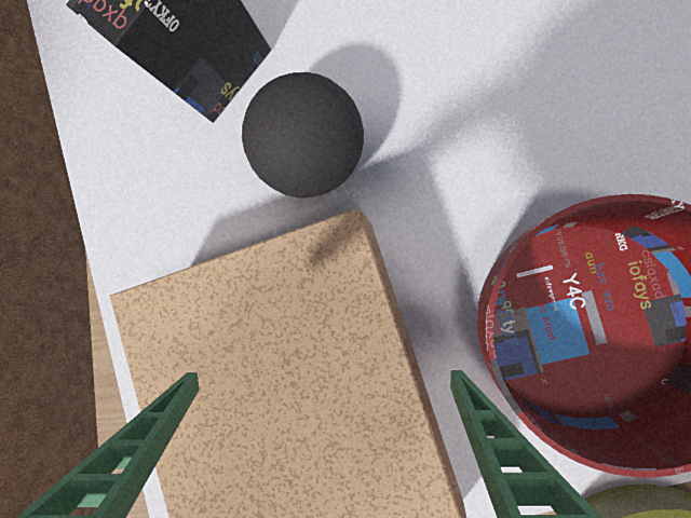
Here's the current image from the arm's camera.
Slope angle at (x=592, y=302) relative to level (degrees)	0
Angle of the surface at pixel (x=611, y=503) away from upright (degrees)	0
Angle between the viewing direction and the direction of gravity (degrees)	9
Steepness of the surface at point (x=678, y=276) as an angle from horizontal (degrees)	81
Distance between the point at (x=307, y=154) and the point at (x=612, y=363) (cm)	16.8
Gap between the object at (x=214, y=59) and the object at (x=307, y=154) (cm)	2.8
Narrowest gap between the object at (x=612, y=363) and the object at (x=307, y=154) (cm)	7.6
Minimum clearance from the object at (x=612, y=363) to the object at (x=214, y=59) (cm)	16.0
